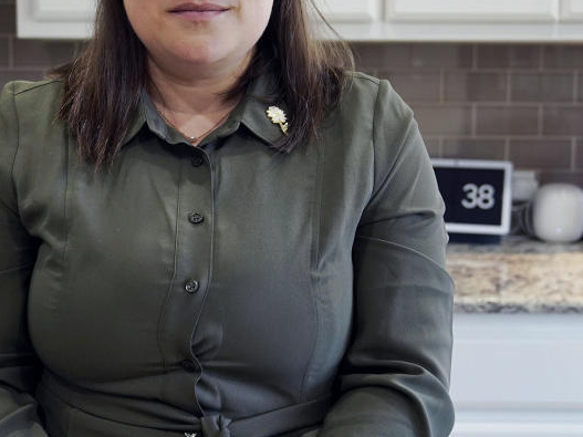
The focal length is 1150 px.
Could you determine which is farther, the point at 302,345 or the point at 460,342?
the point at 460,342

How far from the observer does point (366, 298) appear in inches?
44.9

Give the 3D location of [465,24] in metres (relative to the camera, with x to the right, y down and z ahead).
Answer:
(0.36, -0.41, 2.45)

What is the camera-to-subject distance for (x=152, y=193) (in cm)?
112

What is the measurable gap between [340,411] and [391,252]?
0.16 metres

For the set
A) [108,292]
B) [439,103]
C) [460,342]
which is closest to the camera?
[108,292]

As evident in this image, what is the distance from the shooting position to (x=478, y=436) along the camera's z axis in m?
2.19

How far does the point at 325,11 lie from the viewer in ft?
7.93

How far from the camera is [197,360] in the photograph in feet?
3.60

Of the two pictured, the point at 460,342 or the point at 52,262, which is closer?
the point at 52,262

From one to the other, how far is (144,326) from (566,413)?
4.32 ft

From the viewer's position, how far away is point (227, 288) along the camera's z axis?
1.09m

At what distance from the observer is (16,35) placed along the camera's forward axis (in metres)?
2.73

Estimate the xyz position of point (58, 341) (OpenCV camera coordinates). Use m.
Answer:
(-0.23, 0.12, 1.11)

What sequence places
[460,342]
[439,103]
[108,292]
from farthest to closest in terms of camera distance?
[439,103], [460,342], [108,292]

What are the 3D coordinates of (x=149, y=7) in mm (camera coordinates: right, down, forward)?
(-135, -201, 1090)

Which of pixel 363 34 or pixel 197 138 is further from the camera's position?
pixel 363 34

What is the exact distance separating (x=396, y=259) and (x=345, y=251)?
0.16 feet

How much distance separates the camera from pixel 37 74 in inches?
108

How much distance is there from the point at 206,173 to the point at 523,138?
5.94ft

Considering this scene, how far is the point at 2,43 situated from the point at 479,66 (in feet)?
3.75

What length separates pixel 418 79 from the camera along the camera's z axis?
2.78 m

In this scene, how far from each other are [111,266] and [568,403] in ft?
4.35
